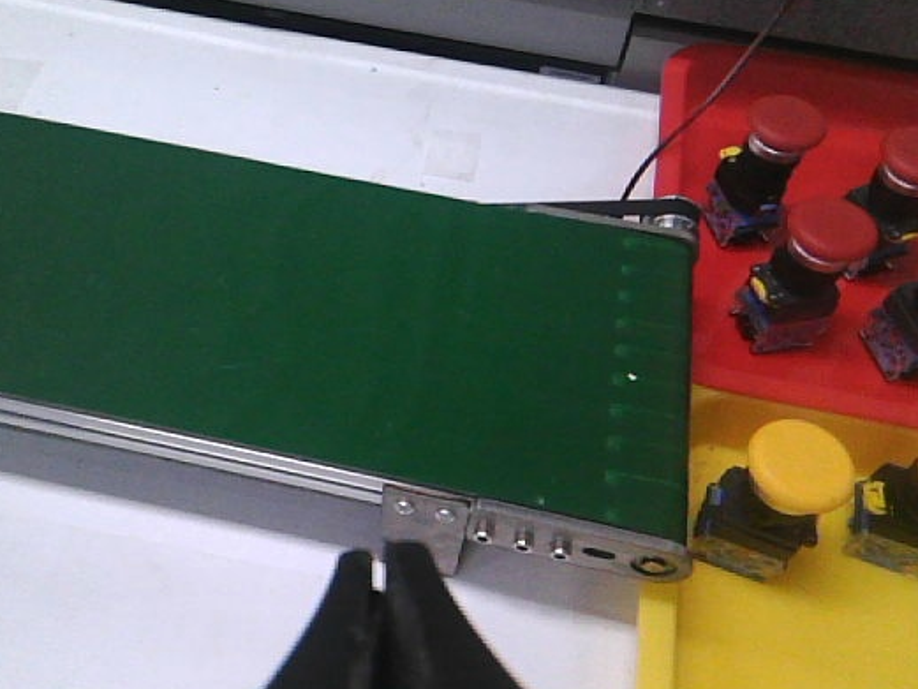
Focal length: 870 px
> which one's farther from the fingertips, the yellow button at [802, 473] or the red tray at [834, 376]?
red tray
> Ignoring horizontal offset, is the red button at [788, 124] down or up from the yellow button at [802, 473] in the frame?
up
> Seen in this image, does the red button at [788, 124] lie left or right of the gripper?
right
